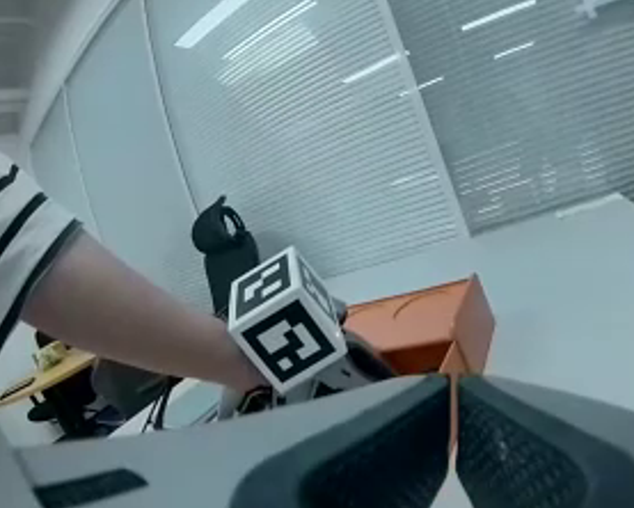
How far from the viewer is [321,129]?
1112 millimetres

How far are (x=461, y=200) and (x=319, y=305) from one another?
0.789m

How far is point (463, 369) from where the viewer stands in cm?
32.5

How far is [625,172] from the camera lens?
636 millimetres

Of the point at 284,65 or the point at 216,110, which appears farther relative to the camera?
the point at 216,110

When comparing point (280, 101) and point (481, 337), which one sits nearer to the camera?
point (481, 337)

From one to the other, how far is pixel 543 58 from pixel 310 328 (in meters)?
0.896

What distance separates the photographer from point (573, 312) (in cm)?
35.7

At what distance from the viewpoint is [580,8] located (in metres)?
0.564

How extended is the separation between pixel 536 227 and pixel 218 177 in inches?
47.64

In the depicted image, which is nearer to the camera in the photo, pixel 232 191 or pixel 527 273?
pixel 527 273

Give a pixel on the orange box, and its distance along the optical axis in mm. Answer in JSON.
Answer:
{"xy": [422, 321], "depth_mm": 399}

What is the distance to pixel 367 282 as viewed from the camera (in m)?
0.986

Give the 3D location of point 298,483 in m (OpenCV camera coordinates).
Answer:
(-0.006, 0.042, 0.062)

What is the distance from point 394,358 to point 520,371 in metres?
0.139

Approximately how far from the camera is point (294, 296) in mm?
267

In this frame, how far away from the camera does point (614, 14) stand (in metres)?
0.518

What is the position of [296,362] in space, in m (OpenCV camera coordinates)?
(-0.018, 0.084, 0.279)
